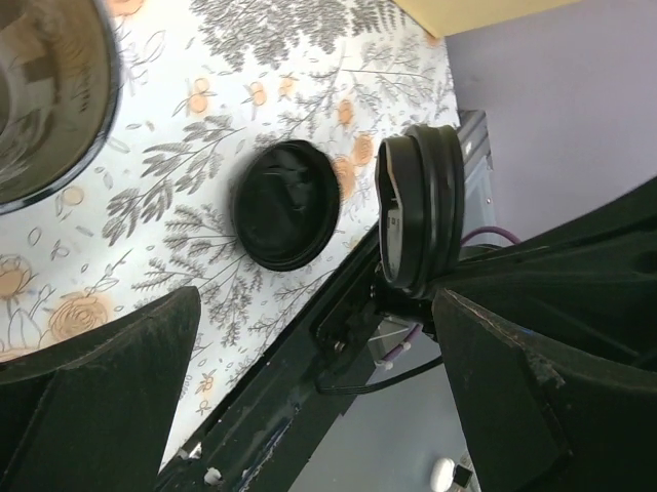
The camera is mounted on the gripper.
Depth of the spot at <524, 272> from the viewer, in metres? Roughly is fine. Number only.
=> 0.15
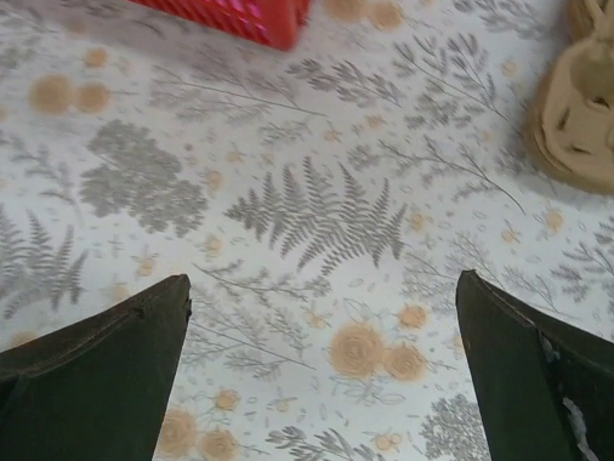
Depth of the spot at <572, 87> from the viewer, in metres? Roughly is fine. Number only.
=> 0.36
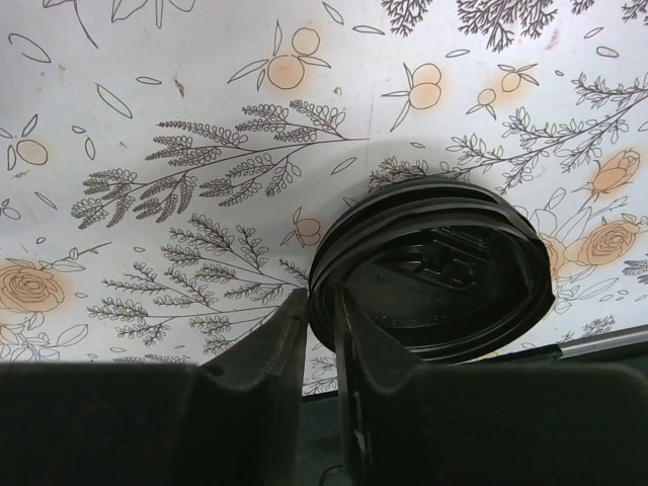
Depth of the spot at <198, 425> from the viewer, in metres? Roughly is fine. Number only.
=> 0.04
